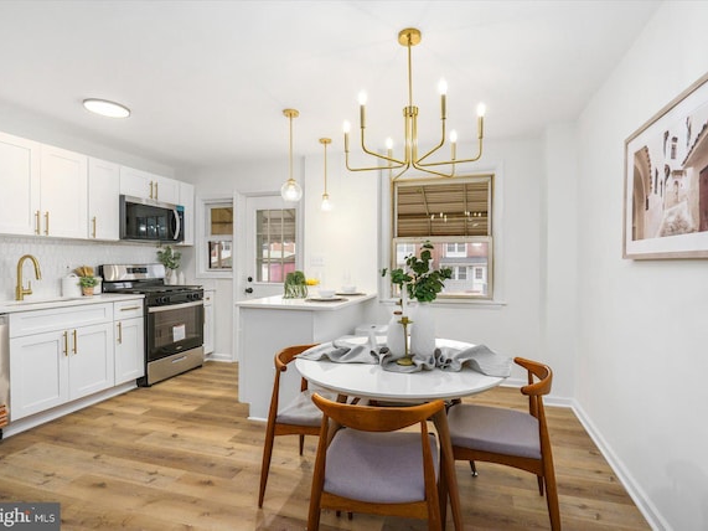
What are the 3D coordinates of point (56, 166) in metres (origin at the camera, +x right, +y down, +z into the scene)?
(-2.54, -0.84, 3.44)

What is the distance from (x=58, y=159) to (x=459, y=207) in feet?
12.2

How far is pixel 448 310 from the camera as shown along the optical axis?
4018mm

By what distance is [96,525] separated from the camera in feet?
6.19

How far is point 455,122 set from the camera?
133 inches

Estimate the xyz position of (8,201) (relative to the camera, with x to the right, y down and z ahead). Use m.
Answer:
(-2.63, -0.49, 3.08)

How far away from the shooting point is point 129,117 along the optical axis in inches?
134

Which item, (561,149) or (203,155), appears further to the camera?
(203,155)

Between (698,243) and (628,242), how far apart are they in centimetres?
68

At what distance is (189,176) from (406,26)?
3.96 metres

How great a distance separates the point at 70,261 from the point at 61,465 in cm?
219

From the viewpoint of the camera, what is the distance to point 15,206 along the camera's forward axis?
123 inches

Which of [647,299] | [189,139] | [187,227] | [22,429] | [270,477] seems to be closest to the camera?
[647,299]

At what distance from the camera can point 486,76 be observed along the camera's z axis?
8.34 feet

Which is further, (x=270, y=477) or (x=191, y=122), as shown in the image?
(x=191, y=122)

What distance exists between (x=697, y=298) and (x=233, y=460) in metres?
2.58

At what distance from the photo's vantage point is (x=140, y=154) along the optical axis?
4.59 meters

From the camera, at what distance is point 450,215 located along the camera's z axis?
4106 millimetres

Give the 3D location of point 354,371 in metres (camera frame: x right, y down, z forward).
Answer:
(0.00, 0.49, 1.79)

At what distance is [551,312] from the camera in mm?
3387

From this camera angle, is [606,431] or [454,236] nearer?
[606,431]

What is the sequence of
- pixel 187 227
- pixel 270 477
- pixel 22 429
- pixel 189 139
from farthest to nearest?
pixel 187 227
pixel 189 139
pixel 22 429
pixel 270 477

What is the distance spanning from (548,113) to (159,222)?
4.12m
